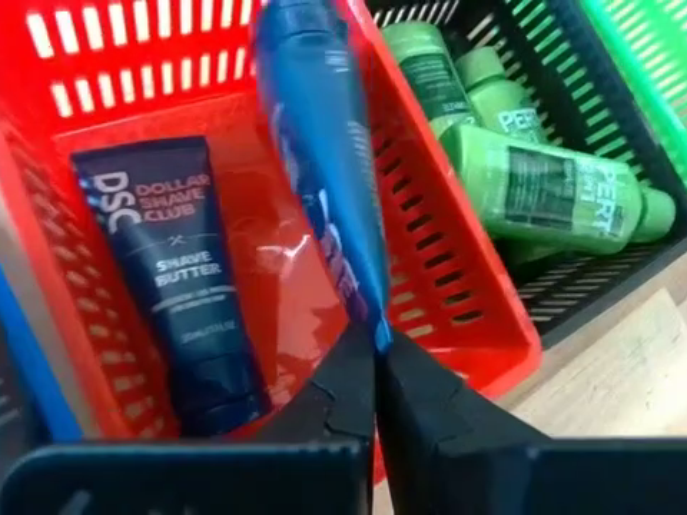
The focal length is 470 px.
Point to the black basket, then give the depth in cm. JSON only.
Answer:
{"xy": [611, 265], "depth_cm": 18.3}

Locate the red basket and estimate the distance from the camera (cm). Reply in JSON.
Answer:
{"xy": [447, 265], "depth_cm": 15.1}

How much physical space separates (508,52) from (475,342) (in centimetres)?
14.8

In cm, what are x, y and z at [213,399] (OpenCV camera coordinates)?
(-3.5, 3.9, 12.4)

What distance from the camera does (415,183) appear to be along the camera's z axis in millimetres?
150

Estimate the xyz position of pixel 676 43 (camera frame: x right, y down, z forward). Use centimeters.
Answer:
(19.0, -12.2, 27.0)

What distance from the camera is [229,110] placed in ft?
0.590

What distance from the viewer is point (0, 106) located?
106 millimetres

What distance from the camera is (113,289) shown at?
0.451ft

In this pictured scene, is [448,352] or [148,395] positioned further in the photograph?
[448,352]

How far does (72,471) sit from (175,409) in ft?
0.323

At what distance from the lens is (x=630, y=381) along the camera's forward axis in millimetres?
225

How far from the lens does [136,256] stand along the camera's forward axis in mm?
135

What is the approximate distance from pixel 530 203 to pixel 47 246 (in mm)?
143

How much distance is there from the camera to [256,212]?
0.173 metres

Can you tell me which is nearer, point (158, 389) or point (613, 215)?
point (158, 389)

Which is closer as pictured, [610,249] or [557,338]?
[557,338]

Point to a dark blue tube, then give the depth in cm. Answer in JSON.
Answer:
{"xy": [175, 272], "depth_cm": 13.5}

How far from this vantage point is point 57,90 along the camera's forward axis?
0.462 feet
